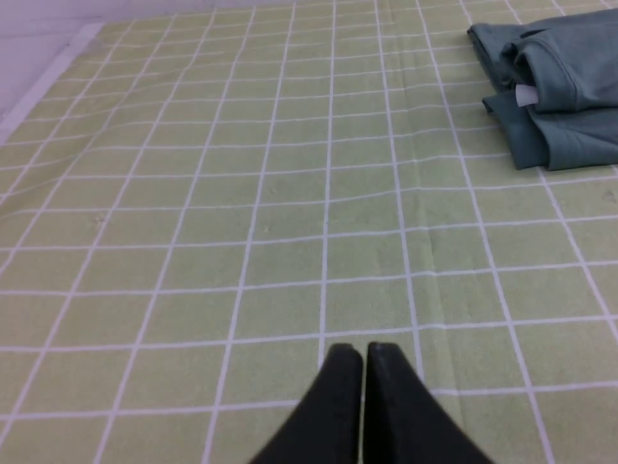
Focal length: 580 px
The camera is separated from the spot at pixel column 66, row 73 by sixty-three centimetres.
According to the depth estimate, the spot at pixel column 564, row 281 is thirty-one centimetres from the camera.
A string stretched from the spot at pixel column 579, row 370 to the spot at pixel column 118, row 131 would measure forty centimetres.
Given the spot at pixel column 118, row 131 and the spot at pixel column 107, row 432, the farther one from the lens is the spot at pixel column 118, row 131.
